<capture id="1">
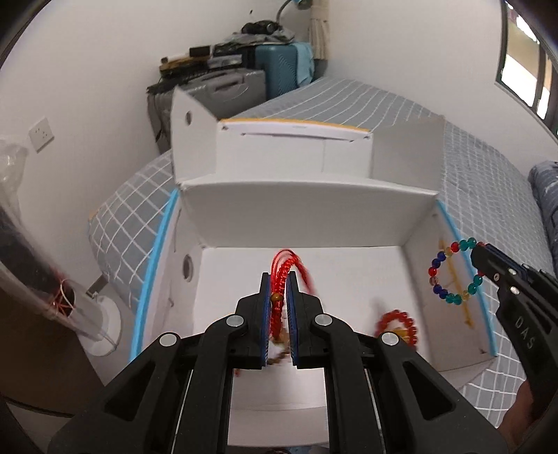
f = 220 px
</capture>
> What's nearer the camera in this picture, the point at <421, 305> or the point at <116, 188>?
the point at <421, 305>
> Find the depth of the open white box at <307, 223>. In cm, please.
27.2 cm
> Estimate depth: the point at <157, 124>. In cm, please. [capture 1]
64.8 cm
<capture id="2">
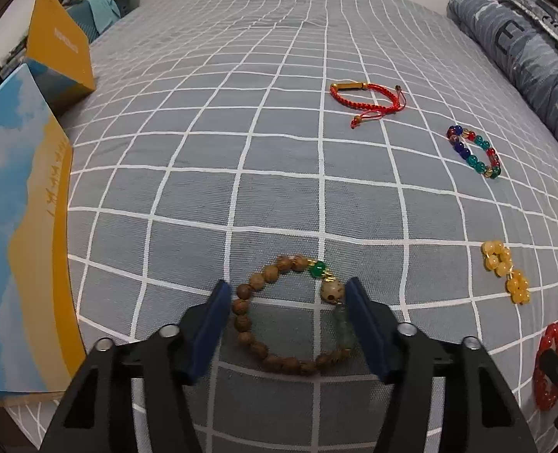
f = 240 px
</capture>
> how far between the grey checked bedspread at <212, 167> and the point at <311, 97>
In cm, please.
11.2 cm
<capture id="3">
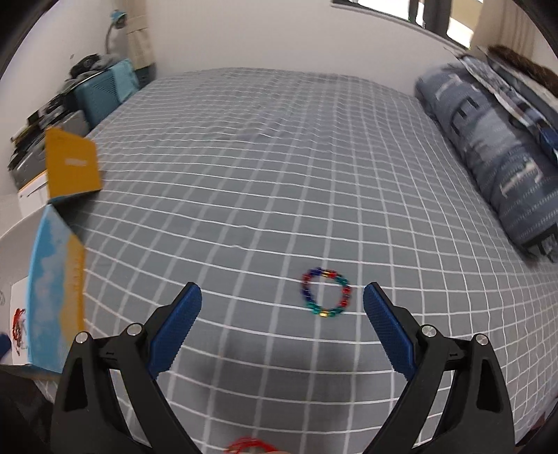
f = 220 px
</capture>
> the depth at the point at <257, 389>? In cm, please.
17.3 cm
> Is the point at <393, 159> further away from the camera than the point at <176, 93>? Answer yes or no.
no
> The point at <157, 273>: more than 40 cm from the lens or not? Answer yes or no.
no
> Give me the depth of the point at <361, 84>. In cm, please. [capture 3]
75.1 cm
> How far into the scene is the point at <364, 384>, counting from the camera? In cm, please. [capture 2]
8.7 cm
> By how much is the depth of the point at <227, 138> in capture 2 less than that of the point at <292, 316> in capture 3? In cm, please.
7.2 cm
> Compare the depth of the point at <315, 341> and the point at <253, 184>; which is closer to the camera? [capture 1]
the point at <315, 341>
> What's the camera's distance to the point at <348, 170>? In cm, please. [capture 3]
43.1 cm
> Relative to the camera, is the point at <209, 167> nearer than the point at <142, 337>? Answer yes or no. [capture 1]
no
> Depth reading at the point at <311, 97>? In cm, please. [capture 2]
18.6 cm
